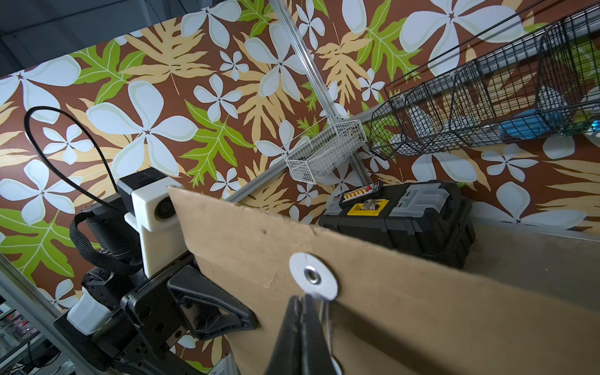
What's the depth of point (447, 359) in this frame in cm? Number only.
6.9
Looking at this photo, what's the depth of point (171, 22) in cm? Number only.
63.5
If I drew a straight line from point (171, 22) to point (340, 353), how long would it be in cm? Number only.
85.9
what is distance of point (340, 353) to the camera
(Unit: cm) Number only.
10.6
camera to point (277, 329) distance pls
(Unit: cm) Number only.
14.2
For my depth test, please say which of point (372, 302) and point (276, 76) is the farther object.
point (276, 76)
